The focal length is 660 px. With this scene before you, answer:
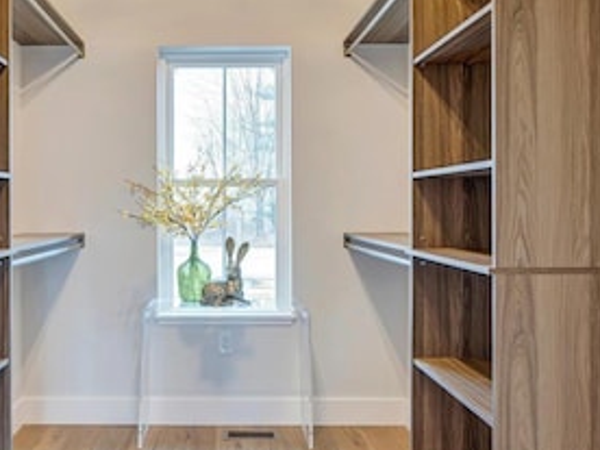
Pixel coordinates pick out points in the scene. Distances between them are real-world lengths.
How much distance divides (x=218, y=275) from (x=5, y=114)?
5.46ft

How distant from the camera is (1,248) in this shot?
7.01ft

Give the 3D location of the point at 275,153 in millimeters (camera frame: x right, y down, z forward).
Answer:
(-152, -389, 3603)

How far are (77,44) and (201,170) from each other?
91cm

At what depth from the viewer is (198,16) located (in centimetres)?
341

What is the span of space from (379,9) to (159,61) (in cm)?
121

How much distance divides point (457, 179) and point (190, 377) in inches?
69.2

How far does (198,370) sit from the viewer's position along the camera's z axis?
11.3 feet

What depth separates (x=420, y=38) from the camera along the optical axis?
2.34 m

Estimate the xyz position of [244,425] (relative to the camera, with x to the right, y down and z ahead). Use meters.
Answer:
(-0.30, 1.04, 3.47)

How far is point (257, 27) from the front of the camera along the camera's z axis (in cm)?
345

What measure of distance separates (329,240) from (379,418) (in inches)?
37.8

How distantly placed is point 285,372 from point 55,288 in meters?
1.29

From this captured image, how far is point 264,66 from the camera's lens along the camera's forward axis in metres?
3.59

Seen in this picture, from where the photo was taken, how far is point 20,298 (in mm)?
3271

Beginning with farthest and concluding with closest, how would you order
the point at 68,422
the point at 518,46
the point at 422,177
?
the point at 68,422 → the point at 422,177 → the point at 518,46

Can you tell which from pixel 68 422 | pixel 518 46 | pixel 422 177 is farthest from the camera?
pixel 68 422

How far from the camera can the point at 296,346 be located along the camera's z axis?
3.51 metres

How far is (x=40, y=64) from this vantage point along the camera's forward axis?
10.8ft

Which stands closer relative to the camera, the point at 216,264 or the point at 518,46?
the point at 518,46

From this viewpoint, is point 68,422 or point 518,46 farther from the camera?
point 68,422

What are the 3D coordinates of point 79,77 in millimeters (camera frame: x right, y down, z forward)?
(-1165, -780, 3331)
